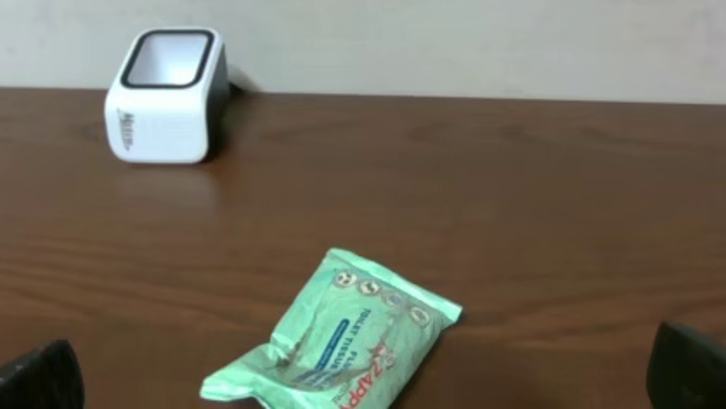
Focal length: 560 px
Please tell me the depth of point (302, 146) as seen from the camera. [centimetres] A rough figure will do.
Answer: 52 cm
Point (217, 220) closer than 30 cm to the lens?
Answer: nope
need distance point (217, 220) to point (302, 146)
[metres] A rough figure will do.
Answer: 0.13 m
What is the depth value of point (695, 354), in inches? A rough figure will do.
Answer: 3 in
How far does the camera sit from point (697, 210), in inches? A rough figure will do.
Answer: 17 in
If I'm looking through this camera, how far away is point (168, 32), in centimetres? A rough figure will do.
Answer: 52 cm
